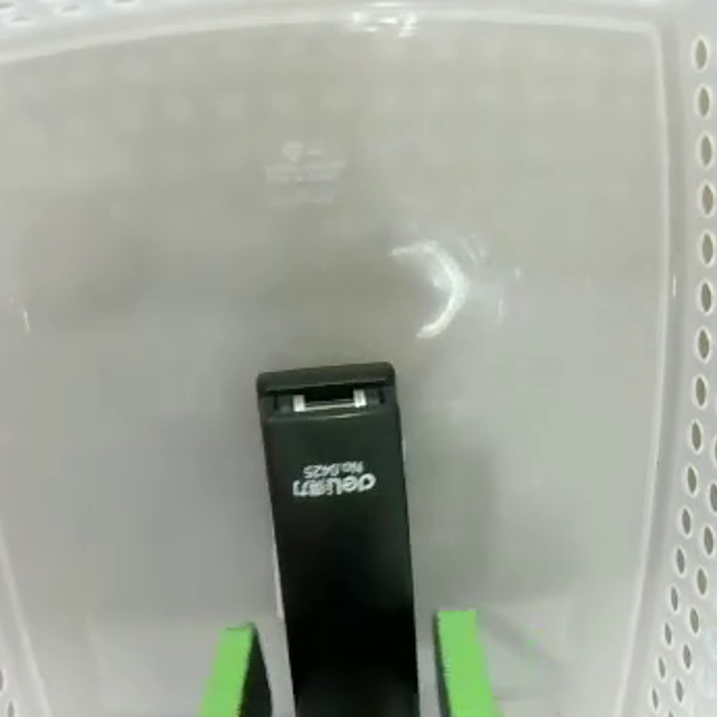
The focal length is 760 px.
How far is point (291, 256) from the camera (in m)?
0.172
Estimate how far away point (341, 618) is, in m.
0.155
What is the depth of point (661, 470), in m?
0.191
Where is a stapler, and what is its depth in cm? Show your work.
Position in the image: (341, 612)
Opposite edges: (285, 623), (415, 609)
Size in the image = sqrt((415 - 285)**2 + (623 - 609)**2) = 131 px
Actual size ~ 2.8 cm
Distance from the camera = focal length * actual size / size in the image = 760 * 2.8 / 131 = 16.2 cm
